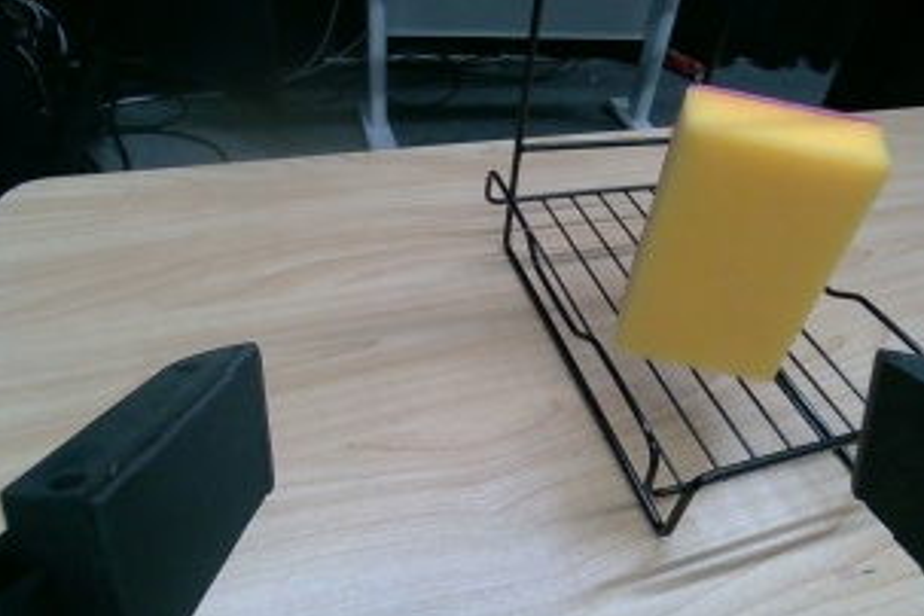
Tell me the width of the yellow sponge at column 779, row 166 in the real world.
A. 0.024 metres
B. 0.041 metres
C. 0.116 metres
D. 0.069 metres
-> D.
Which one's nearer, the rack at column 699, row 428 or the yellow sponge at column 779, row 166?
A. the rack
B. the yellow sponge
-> B.
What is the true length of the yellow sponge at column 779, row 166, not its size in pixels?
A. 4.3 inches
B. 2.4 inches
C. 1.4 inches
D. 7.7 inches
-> A.
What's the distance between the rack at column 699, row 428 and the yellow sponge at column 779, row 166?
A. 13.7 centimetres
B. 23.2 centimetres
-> A.
